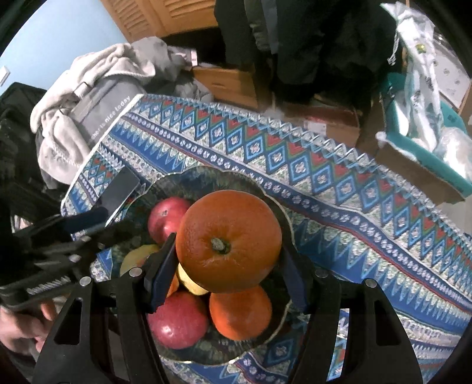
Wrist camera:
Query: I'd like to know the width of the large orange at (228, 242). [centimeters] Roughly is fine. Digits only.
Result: 6
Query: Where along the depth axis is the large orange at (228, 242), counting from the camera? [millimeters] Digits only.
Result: 83
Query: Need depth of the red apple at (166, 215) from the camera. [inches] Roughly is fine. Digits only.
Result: 8
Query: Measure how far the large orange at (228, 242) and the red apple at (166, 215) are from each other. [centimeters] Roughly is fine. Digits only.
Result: 14
